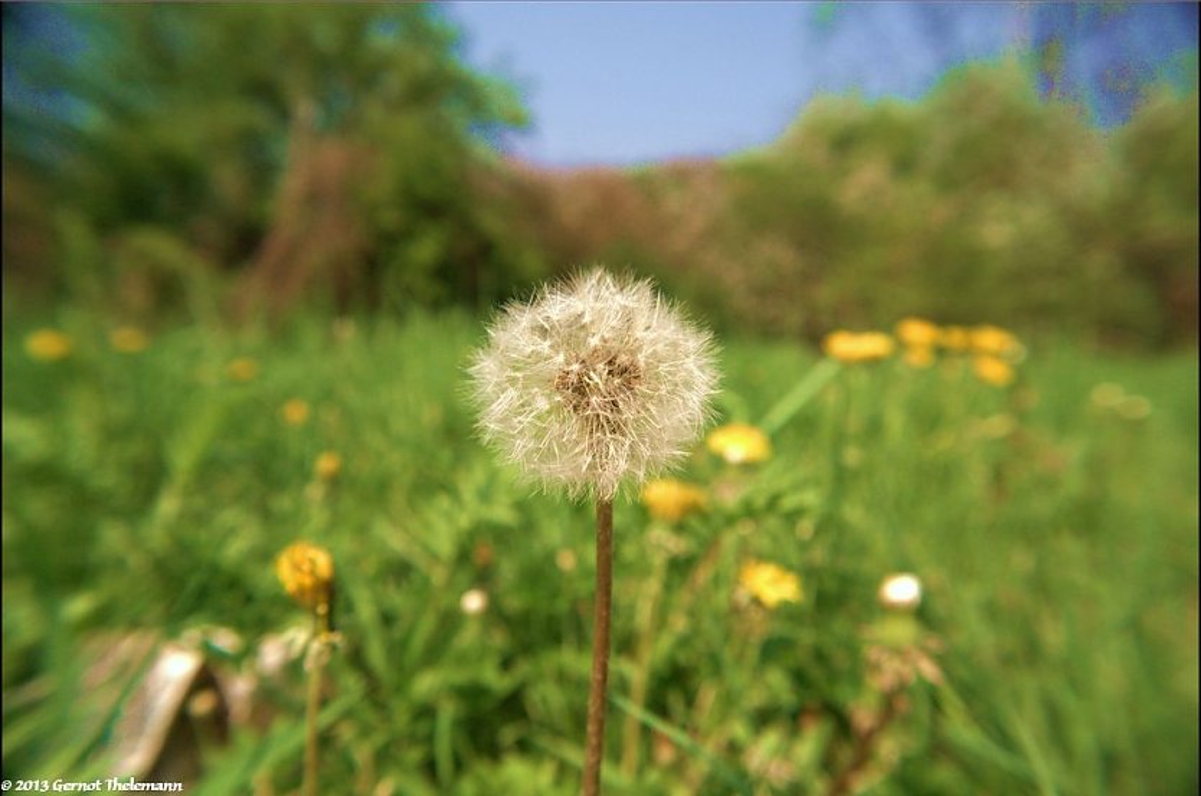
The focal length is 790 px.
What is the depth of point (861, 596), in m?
0.30
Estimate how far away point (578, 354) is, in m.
0.15
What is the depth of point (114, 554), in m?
0.33
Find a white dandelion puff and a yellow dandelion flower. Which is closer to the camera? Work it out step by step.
White dandelion puff: pixel (592, 383), depth ≈ 14.8 cm
Yellow dandelion flower: pixel (858, 346), depth ≈ 40.5 cm
Depths: 14.8 < 40.5
Closer to the camera: white dandelion puff
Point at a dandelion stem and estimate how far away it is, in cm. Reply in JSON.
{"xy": [601, 648], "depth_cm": 13.1}
